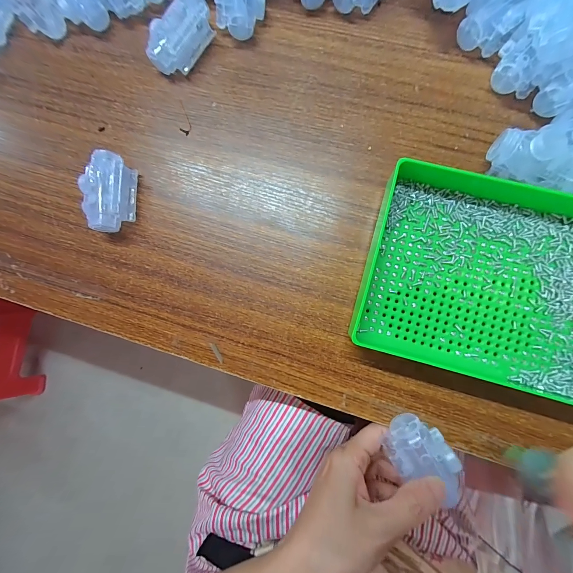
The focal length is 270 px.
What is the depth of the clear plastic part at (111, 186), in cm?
25.4
